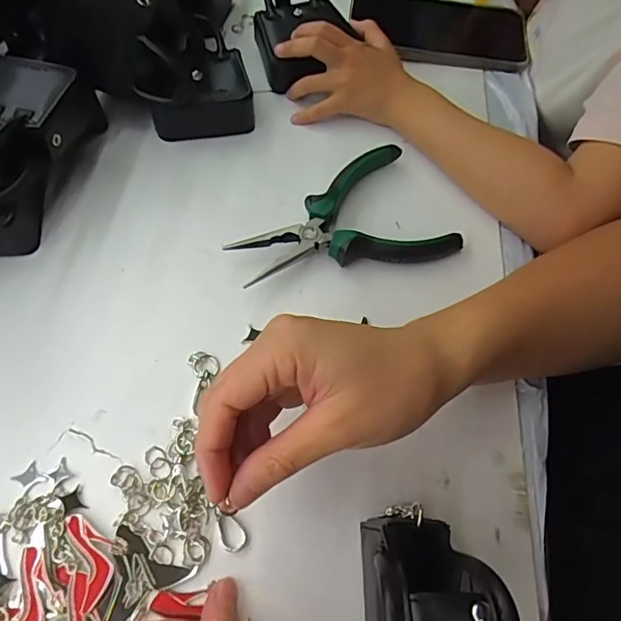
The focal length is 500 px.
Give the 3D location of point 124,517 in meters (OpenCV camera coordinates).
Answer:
(-0.099, 0.110, 0.266)

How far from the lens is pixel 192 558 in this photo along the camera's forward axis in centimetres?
25.9

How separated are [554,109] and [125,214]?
0.358 metres

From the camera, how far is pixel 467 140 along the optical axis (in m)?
0.349

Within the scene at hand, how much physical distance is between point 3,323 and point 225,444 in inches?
7.72

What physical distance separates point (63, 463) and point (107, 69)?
264 mm

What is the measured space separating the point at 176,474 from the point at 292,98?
0.304 m

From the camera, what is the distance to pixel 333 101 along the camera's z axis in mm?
389

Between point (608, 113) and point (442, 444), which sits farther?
point (608, 113)

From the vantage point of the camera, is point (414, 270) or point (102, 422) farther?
point (414, 270)

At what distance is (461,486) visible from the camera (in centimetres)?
28.6

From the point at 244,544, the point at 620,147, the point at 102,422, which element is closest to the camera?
the point at 244,544

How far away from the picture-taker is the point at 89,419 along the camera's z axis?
0.954 feet

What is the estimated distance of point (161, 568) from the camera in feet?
0.839

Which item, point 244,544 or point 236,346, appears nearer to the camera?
point 244,544

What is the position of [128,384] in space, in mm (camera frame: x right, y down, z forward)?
(-111, 45, 302)

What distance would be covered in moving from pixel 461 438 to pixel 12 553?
0.824ft

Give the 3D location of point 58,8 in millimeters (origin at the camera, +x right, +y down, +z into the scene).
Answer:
(-162, -193, 318)

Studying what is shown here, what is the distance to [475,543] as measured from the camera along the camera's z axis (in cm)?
27.2

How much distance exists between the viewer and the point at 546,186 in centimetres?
32.9

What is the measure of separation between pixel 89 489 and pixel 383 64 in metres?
0.353

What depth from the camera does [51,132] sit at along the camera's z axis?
12.16 inches

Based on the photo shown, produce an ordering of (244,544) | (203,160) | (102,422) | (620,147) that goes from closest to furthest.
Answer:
(244,544) < (102,422) < (620,147) < (203,160)
